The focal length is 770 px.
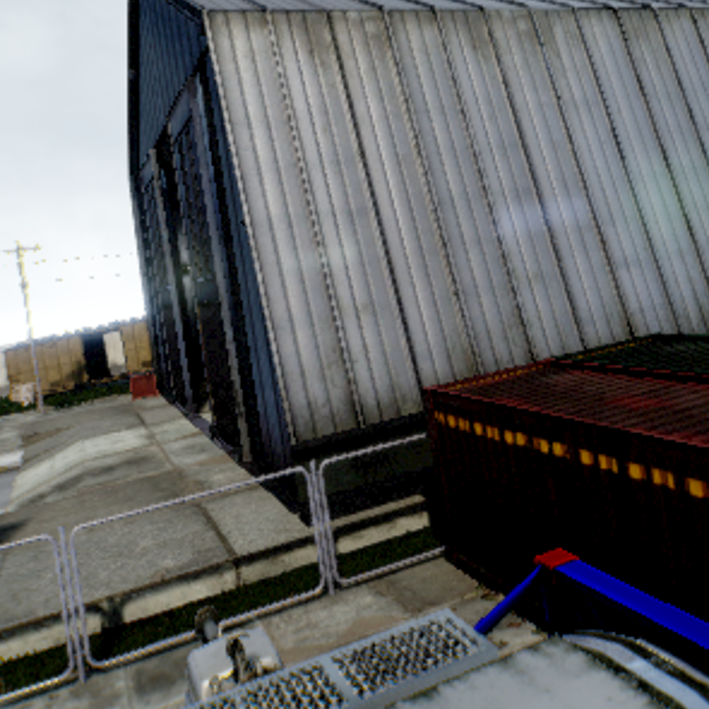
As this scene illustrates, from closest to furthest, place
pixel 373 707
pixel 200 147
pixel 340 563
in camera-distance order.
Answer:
1. pixel 373 707
2. pixel 340 563
3. pixel 200 147

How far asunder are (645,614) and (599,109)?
17.5m

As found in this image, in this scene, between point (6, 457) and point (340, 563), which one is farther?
point (6, 457)

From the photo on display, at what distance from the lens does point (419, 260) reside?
1704cm

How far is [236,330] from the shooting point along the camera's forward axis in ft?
67.6

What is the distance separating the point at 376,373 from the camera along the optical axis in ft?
53.5

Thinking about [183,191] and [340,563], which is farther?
[183,191]

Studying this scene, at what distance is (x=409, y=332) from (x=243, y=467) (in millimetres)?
6727

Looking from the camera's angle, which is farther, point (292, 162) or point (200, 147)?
point (200, 147)

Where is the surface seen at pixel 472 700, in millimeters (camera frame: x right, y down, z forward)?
(616, 1727, 4191)

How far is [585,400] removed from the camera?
35.3ft

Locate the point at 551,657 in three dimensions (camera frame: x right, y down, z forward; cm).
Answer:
(109, 162, 443)

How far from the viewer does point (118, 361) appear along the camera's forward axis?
5981 centimetres

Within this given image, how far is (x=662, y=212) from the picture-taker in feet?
63.6

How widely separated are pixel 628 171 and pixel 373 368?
29.1 ft

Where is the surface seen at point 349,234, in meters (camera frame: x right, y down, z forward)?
(-0.09, -2.68, 16.66)

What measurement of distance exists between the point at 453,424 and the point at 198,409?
21.4 metres

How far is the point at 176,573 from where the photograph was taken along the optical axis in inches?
562

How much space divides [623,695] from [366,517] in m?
11.5

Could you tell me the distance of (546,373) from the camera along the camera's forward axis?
13.3m

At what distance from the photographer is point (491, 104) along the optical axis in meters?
18.4

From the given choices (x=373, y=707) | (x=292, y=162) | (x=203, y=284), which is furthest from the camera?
(x=203, y=284)

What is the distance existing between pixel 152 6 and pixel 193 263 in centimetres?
905
